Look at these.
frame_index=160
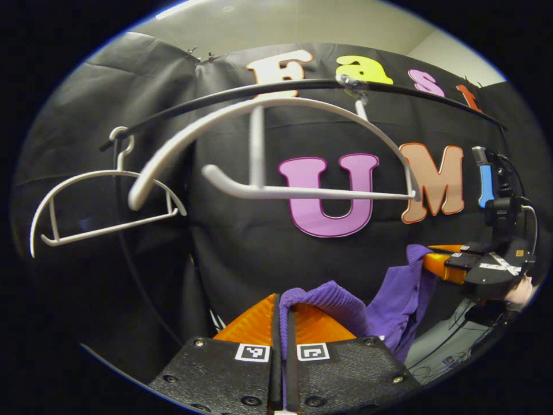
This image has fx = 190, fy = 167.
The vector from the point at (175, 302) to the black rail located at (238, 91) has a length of 26.2 inches.
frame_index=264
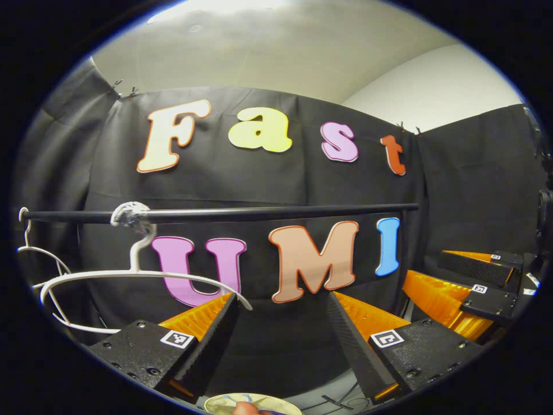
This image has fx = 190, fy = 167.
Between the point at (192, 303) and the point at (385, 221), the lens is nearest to the point at (192, 303).
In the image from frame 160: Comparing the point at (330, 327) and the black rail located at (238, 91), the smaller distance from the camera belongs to the point at (330, 327).
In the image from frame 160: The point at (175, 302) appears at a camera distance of 18.6 inches.
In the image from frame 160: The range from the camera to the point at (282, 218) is 23.3 inches.
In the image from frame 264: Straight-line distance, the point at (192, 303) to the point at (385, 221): 29.3 inches.
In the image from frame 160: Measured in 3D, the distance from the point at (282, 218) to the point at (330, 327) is 20.1 inches.
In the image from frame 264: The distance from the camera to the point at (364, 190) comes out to 24.6 inches.
